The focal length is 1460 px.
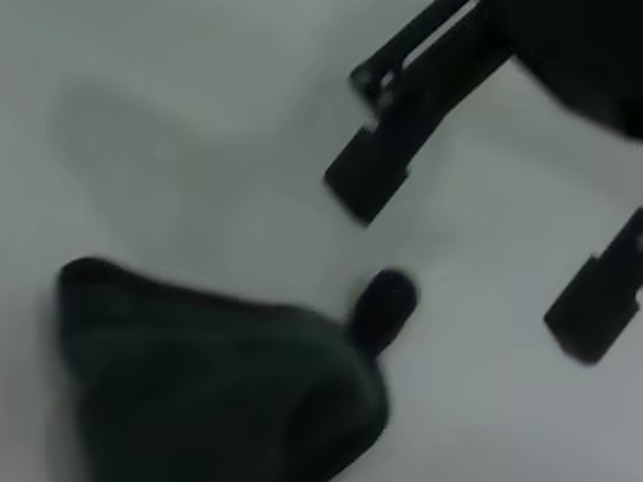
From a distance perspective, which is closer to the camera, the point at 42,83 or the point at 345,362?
the point at 345,362

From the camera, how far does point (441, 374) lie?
504 millimetres

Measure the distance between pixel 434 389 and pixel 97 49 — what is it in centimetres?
19.0

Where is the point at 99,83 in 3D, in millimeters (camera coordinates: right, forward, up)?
(-84, 553, 60)

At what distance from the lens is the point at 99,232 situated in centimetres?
49.2

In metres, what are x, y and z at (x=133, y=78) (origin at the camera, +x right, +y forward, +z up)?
(-0.072, 0.562, 0.063)

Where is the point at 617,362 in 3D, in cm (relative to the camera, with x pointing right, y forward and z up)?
(10.5, 54.5, -4.3)

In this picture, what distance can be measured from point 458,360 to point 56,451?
0.156 metres

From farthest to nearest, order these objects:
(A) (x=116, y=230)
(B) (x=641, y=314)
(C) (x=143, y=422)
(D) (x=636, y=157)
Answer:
(D) (x=636, y=157) → (B) (x=641, y=314) → (A) (x=116, y=230) → (C) (x=143, y=422)

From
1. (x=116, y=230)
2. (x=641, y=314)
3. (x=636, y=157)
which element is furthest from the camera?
(x=636, y=157)

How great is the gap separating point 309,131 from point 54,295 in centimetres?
15.5

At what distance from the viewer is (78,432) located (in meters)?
0.426

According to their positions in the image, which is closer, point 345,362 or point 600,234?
point 345,362

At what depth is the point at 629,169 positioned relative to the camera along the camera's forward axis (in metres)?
0.644

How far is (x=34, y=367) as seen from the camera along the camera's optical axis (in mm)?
438

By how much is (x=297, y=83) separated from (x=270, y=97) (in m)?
0.020

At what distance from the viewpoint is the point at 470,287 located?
54.5 cm

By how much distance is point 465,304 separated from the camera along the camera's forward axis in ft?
1.760

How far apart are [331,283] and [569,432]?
9.3cm

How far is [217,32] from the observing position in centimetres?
60.8

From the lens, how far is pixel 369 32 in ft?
2.138

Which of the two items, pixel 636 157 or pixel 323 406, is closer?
pixel 323 406

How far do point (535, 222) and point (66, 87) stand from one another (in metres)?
0.192
